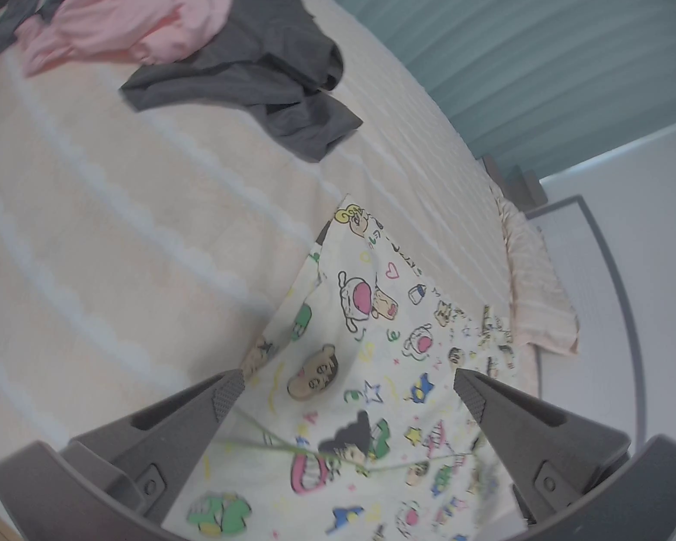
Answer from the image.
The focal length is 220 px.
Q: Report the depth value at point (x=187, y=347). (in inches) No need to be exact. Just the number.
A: 5
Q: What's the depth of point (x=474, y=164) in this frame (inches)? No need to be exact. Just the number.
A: 33
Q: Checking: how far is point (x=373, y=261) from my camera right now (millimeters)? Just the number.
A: 250
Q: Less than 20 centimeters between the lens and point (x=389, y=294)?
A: No.
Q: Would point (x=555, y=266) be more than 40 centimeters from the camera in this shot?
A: Yes.
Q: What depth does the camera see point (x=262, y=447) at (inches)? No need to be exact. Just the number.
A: 5
